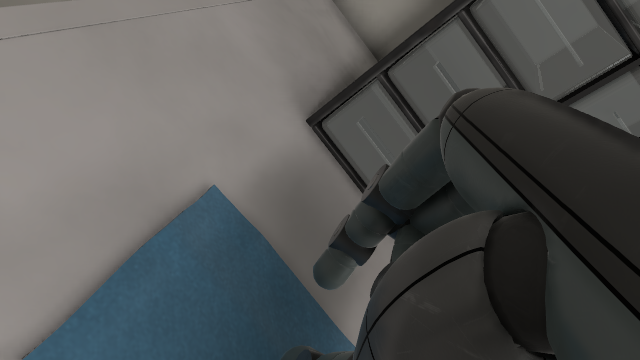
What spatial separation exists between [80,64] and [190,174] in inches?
3.28

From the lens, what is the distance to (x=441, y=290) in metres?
0.088

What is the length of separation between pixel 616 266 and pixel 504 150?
0.040 metres

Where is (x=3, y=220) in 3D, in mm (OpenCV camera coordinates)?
(-127, 16, 186)

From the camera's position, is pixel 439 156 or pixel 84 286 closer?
pixel 439 156

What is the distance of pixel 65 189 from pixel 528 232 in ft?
0.656

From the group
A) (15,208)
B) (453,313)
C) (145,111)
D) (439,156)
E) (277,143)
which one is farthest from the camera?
(277,143)

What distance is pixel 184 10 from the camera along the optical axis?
34.9cm

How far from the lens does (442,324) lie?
87 millimetres

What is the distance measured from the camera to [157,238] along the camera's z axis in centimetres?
22.6

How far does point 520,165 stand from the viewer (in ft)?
0.306

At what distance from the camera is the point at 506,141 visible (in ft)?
0.333

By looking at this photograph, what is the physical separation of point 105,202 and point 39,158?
0.034 meters

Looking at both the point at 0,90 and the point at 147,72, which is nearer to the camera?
the point at 0,90

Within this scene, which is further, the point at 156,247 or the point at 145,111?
the point at 145,111

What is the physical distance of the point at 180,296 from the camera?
0.222 metres

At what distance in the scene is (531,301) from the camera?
79 mm

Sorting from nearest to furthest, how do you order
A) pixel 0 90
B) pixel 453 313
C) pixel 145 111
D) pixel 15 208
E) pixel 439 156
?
pixel 453 313, pixel 439 156, pixel 15 208, pixel 0 90, pixel 145 111

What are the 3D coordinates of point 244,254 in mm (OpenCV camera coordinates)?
(-43, 43, 264)

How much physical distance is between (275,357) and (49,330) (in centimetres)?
10.9

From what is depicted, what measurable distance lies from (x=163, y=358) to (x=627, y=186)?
0.189m

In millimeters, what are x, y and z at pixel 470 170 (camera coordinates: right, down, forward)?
(36, -2, 111)

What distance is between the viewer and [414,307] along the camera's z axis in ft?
0.301
